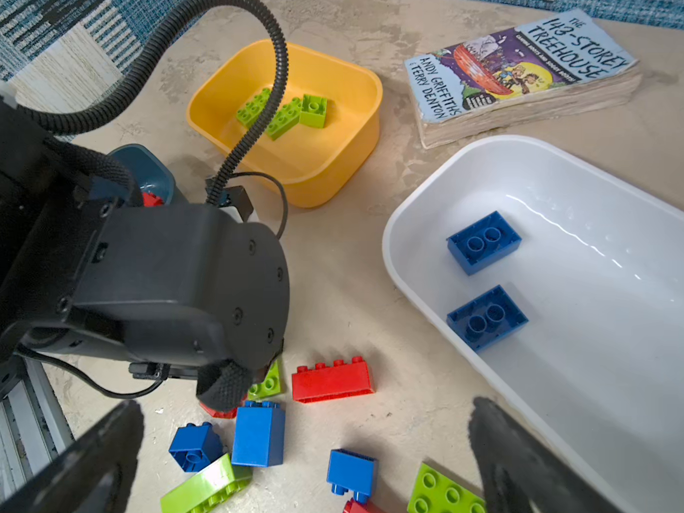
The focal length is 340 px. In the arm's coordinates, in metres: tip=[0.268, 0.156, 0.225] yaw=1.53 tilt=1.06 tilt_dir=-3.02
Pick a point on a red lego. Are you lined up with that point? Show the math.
Red lego: pixel (343, 380)
Going straight down, the gripper lands at: (383, 453)
Gap right in the image ~ -0.024 m
Gap up in the image ~ 0.047 m
Image right, in the arm's axes = (cos(yaw), sin(yaw)) = (cos(1.53), sin(1.53)) = (0.041, 0.999)
Image up, in the arm's axes = (-sin(yaw), cos(yaw)) = (-0.999, 0.041)
Move = gap right * image right + gap up * image up = -0.024 * (0.041, 0.999) + 0.047 * (-0.999, 0.041) = (-0.048, -0.022) m
Target = tip + move = (0.268, 0.156) + (-0.048, -0.022) = (0.220, 0.134) m
Distance to move = sqrt((-0.048)**2 + (-0.022)**2) = 0.053 m
Lined up (within 0.02 m)? 0.053 >= 0.02, so no
